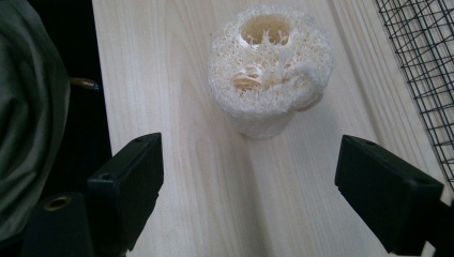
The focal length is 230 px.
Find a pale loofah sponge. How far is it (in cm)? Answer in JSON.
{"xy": [271, 61], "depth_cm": 11.2}
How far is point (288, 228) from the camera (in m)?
0.170
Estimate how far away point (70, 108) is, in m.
0.296
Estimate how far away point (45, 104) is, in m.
0.267
